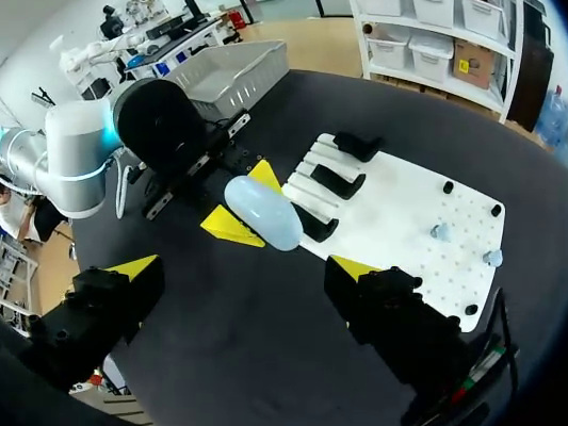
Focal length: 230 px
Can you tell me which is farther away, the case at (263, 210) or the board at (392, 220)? the board
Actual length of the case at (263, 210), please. approx. 56 mm
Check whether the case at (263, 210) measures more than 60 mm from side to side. no
